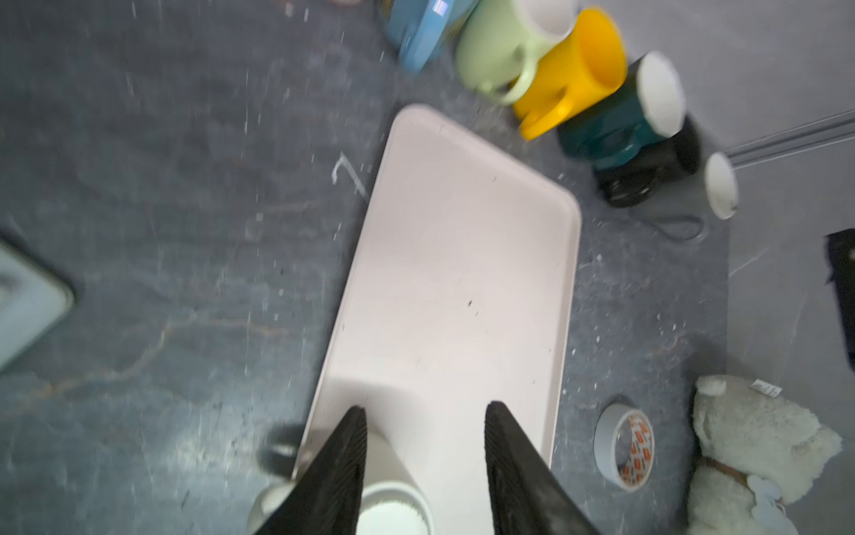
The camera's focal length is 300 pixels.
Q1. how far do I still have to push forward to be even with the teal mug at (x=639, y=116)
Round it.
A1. Around 0.27 m to go.

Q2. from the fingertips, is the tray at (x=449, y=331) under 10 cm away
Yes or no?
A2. No

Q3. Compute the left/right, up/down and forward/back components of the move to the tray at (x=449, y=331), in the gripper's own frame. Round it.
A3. Using the gripper's own axes, the move from the fingertips to the tray at (x=449, y=331) is 0.03 m to the right, 0.12 m down and 0.18 m forward.

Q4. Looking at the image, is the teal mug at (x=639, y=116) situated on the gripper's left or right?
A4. Right, as far as I can tell.

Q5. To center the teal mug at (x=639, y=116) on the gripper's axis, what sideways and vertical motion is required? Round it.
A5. Move the gripper 0.22 m to the right and 0.07 m up.

